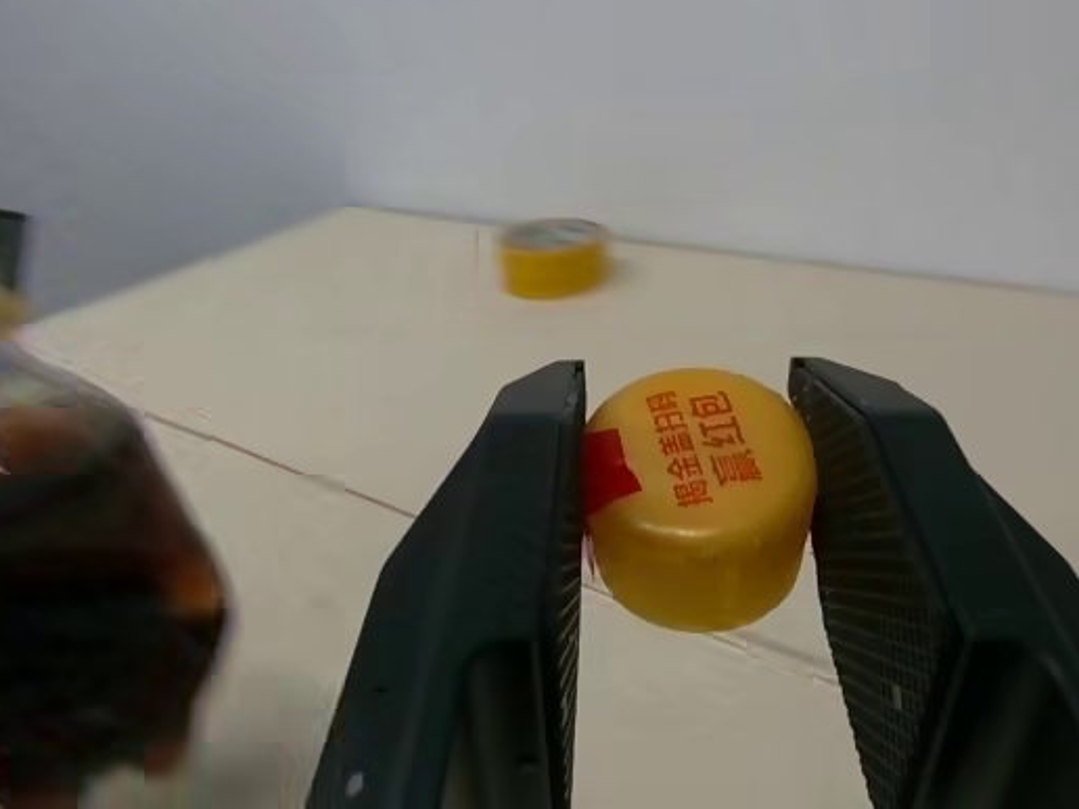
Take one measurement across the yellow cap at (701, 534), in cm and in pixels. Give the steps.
Real size ≈ 2.8 cm
Edge pixels: (701, 368), (701, 630)
Size in the image = 630 - 368 = 262 px
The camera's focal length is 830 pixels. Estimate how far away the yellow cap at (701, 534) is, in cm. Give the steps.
Distance = focal length × real size / size in the image = 830 × 2.8 / 262 = 8.9 cm
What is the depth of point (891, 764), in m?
0.068
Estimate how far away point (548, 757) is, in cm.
6.2
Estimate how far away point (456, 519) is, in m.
0.067
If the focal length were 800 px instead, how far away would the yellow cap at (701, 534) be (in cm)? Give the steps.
Distance = focal length × real size / size in the image = 800 × 2.8 / 262 = 8.5 cm
